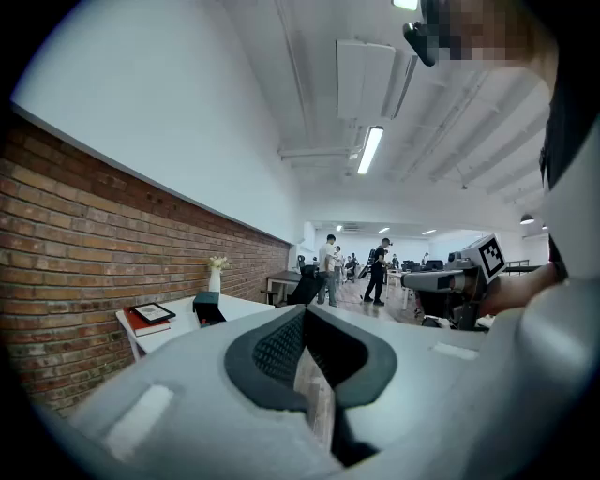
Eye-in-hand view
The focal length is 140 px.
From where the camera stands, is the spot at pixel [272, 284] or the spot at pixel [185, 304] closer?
spot at pixel [185, 304]
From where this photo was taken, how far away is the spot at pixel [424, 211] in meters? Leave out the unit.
3.22
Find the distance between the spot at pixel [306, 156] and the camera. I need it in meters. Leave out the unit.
2.21
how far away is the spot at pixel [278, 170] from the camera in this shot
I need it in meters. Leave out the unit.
2.25
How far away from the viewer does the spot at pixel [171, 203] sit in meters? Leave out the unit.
0.72
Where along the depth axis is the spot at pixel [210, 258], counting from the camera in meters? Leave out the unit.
1.10
